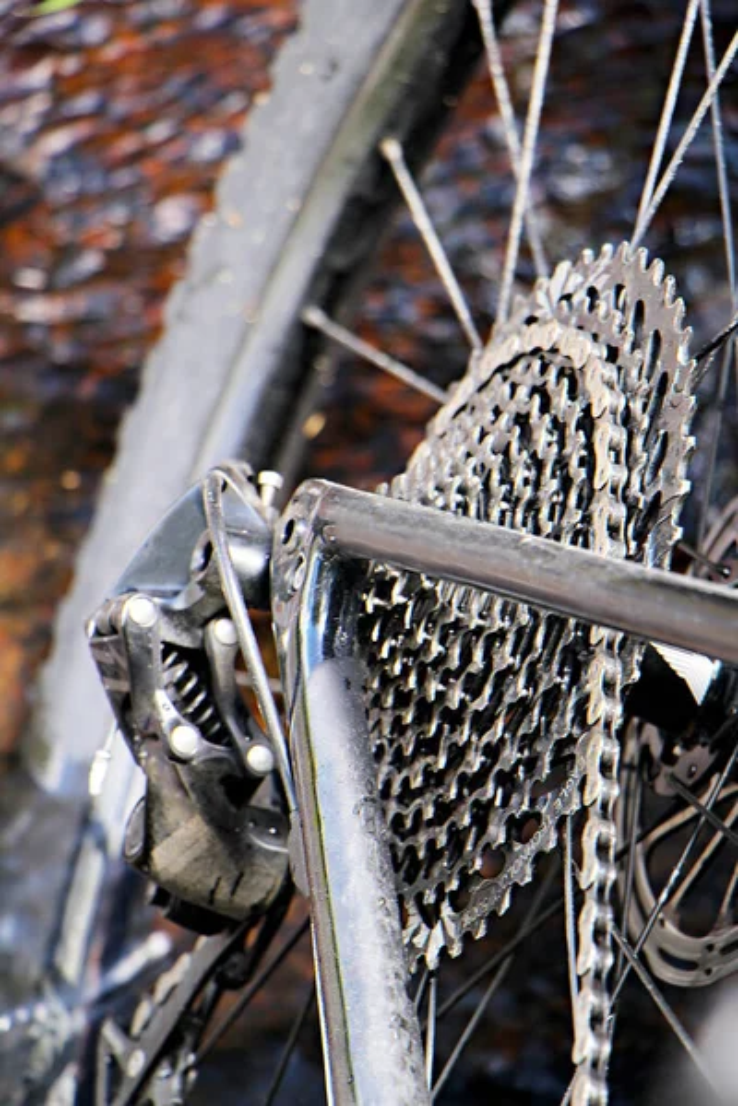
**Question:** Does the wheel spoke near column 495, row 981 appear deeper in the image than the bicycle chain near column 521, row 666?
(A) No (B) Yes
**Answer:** B

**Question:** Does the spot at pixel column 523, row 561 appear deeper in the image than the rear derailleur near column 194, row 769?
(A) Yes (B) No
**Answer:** B

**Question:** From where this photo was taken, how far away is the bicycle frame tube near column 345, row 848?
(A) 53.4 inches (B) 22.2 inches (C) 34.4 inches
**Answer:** B

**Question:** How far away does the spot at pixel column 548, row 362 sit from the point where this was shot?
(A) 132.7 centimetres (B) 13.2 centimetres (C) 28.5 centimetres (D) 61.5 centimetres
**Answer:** D

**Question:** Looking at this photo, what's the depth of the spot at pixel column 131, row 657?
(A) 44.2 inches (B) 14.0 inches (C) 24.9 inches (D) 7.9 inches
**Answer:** C

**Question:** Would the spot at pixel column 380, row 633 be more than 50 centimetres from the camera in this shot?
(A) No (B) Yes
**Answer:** B

